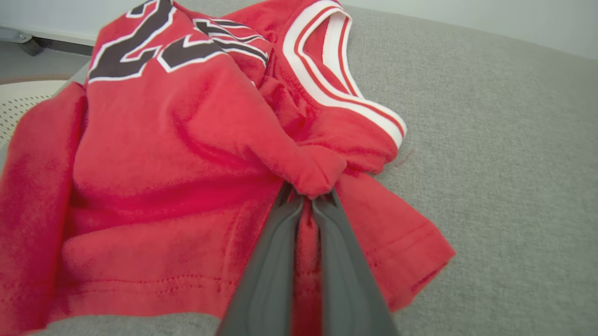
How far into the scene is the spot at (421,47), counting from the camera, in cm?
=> 22.2 centimetres
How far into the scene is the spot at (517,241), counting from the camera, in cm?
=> 12.3 centimetres
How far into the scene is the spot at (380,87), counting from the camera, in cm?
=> 18.5 centimetres
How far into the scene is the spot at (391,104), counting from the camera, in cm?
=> 17.5 centimetres
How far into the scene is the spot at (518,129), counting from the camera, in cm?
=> 16.7 centimetres
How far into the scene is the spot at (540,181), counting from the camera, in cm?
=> 14.3 centimetres
